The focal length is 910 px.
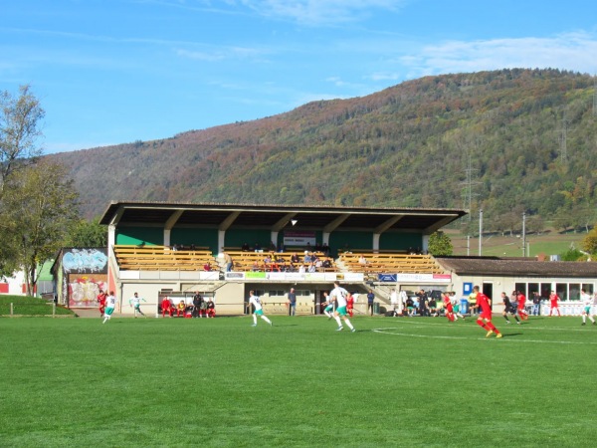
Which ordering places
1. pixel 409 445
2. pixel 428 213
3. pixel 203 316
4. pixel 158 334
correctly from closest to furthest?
pixel 409 445
pixel 158 334
pixel 203 316
pixel 428 213

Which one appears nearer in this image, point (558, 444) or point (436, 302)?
point (558, 444)

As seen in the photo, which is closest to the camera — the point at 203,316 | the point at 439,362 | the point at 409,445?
the point at 409,445

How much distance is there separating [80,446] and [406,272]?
5104 centimetres

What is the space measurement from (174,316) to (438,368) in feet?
111

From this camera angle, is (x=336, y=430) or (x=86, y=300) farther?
(x=86, y=300)

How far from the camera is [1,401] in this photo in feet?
47.0

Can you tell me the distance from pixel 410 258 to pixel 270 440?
175ft

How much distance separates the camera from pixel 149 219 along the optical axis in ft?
204

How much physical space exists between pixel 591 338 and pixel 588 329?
310 inches

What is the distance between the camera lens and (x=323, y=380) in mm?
17188

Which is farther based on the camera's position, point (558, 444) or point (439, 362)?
point (439, 362)

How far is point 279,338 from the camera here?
94.2ft

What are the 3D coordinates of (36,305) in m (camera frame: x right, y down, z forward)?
(-15.58, 4.82, 54.34)

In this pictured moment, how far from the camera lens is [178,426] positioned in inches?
489

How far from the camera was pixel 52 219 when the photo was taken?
79.9 meters

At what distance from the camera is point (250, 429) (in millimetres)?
12227

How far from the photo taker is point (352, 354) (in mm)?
22656

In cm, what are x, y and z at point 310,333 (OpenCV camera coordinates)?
(44, 387, 3250)

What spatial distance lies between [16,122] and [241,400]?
55382 mm

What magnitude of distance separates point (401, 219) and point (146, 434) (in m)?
55.1

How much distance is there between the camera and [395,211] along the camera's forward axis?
210ft

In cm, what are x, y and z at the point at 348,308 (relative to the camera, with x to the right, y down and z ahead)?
(271, 453, 4925)
